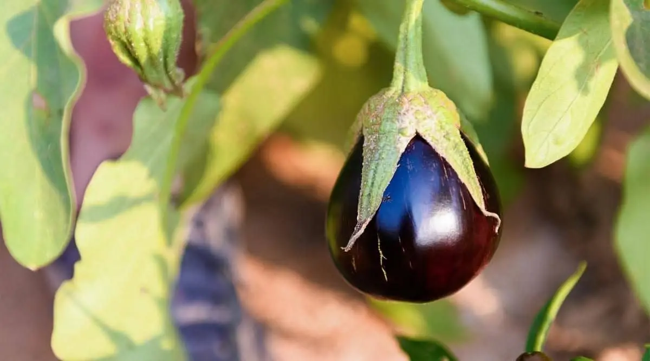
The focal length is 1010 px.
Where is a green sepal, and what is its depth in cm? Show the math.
Pixel: (381, 151)
Edges: (348, 250), (394, 90)
Size in the image = sqrt((394 - 348)^2 + (250 - 90)^2) = 166 px
Actual size ≈ 6.1 cm
Depth = focal length * actual size / size in the image = 1010 * 6.1 / 166 = 37.1 cm
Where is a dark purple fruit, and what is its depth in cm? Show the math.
Pixel: (415, 227)
Edges: (329, 248), (499, 207)
Size in the image = sqrt((499 - 329)^2 + (248 - 207)^2) = 175 px
Actual size ≈ 6.3 cm
Depth = focal length * actual size / size in the image = 1010 * 6.3 / 175 = 36.4 cm
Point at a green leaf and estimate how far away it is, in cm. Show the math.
Pixel: (251, 115)
Edges: (182, 201), (300, 51)
Size in the image = sqrt((300 - 182)^2 + (201 - 51)^2) = 191 px
Actual size ≈ 10.1 cm
Depth = focal length * actual size / size in the image = 1010 * 10.1 / 191 = 53.4 cm
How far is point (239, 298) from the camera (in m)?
0.720
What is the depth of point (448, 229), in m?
0.355
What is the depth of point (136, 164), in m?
0.456
